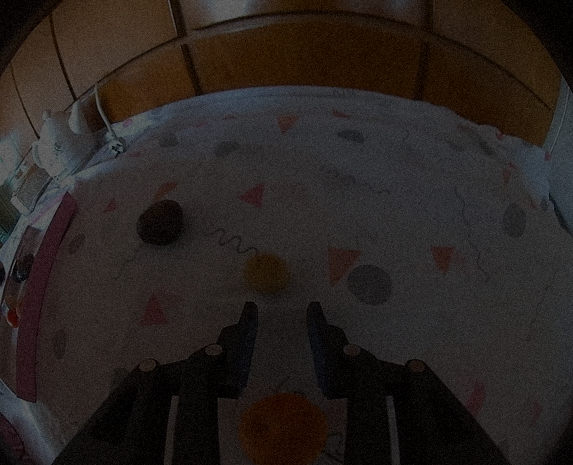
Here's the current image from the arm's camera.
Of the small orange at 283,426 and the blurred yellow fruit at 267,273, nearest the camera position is the small orange.
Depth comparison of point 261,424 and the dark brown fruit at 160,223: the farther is the dark brown fruit at 160,223.
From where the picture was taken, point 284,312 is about 13cm away.
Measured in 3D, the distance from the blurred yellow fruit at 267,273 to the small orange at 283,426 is 8cm.
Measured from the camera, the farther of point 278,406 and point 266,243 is point 266,243.
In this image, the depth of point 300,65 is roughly 25cm.
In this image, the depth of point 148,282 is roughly 15cm.
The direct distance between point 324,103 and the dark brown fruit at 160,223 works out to 27cm.
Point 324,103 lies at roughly 26cm from the camera.
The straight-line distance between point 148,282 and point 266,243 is 10cm.
